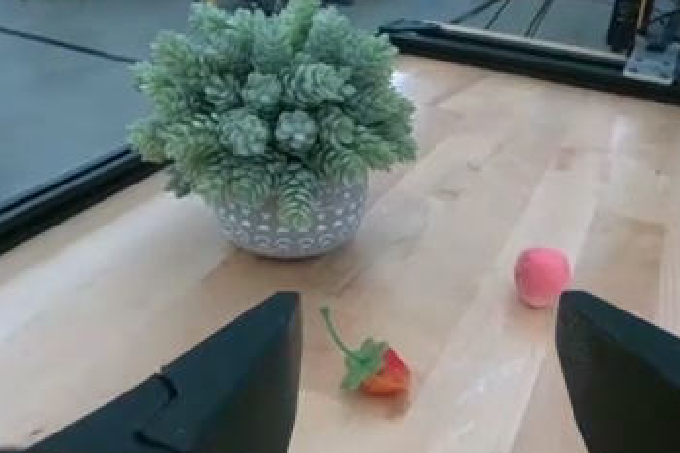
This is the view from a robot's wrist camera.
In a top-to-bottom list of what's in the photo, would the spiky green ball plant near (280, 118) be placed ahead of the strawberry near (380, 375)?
yes
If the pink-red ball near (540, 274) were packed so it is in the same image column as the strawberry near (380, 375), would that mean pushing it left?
yes
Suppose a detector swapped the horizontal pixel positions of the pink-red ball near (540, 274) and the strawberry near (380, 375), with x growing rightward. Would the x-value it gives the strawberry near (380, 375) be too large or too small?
too large
